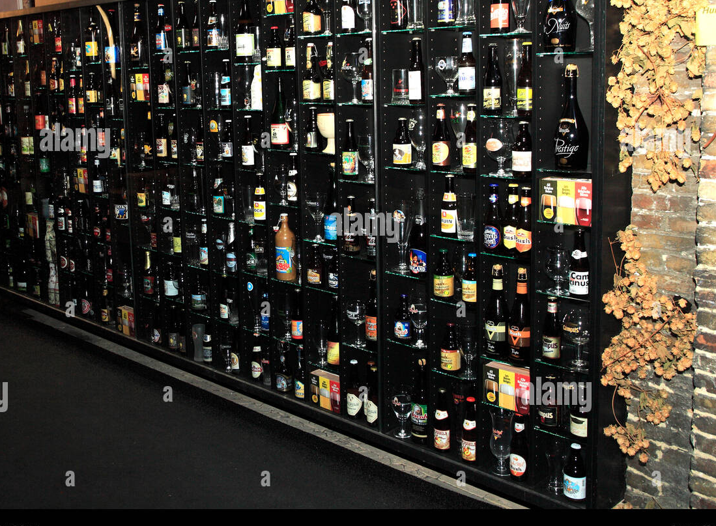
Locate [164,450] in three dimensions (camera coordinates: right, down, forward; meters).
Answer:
(-0.99, 0.96, 3.95)

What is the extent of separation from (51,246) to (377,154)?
12.0ft

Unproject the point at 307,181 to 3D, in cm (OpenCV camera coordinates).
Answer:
(-27, -44, 414)

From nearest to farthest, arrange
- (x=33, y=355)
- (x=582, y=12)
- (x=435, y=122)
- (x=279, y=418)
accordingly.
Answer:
(x=582, y=12)
(x=435, y=122)
(x=279, y=418)
(x=33, y=355)

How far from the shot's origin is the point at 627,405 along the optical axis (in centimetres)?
315

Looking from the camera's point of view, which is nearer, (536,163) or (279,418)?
(536,163)

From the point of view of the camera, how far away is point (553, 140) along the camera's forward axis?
10.2 feet

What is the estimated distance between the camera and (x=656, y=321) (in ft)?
9.76

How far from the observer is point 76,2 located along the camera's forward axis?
5.33 m

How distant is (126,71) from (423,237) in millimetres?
2577

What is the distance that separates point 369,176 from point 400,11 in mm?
787

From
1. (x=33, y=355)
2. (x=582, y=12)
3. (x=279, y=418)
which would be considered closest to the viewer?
(x=582, y=12)

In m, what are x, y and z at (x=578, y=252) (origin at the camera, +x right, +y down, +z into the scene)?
(0.88, -0.04, 3.05)

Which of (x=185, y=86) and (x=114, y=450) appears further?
(x=185, y=86)

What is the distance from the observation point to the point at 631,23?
2.79 m

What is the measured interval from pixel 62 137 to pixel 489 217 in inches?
152

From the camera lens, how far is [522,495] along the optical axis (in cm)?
326

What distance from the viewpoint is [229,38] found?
435 cm

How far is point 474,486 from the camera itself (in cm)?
349

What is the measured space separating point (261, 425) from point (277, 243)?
3.33 feet

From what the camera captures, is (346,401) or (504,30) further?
(346,401)

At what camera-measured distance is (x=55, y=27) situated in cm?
571

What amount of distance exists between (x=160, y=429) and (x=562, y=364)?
2.24 metres
